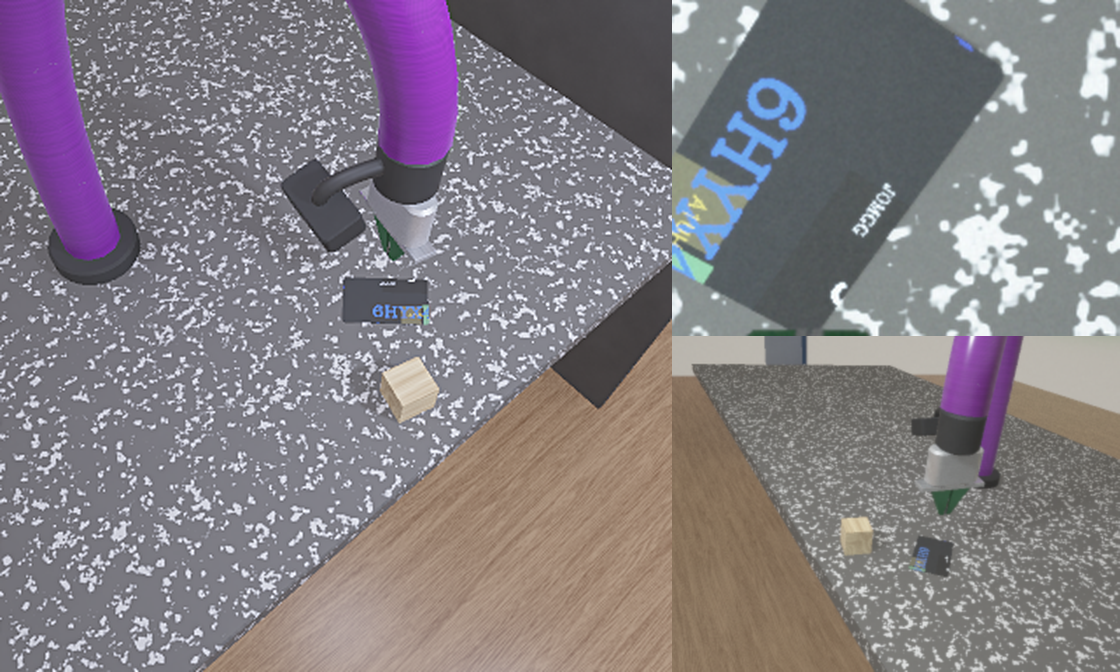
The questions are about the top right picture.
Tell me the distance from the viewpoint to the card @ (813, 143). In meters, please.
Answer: Approximately 0.163 meters.
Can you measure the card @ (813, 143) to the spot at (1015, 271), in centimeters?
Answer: Looks like 6.1 centimeters.
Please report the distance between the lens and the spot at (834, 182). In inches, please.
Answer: That's 6.6 inches.
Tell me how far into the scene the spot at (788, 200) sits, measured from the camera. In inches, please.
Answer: That's 6.6 inches.
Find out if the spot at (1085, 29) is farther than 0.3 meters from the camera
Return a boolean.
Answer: False
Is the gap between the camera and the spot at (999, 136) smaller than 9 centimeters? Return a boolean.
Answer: False
